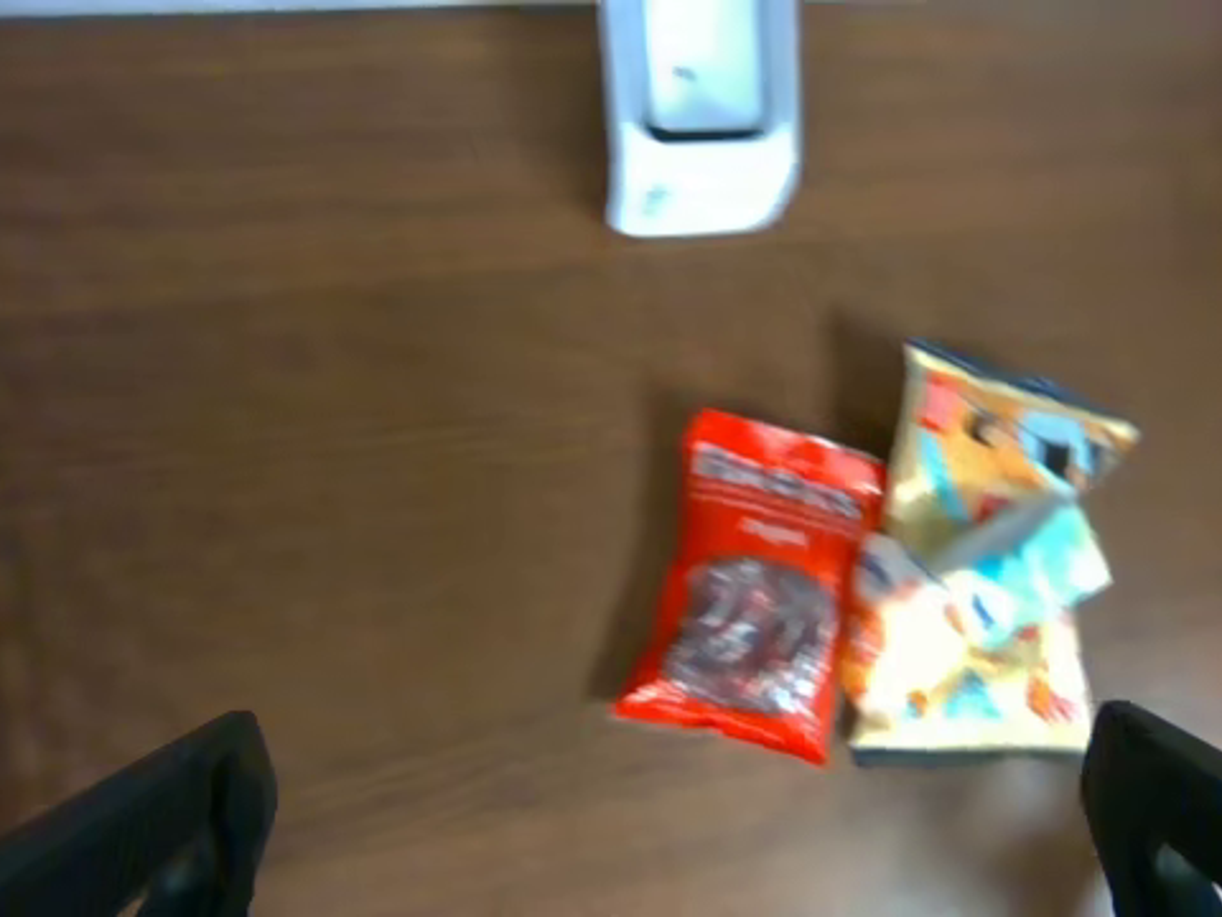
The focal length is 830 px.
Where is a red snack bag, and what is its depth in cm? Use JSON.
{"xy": [780, 492], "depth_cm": 41.9}
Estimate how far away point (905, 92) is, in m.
0.504
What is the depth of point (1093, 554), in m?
0.408
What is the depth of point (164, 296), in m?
0.405
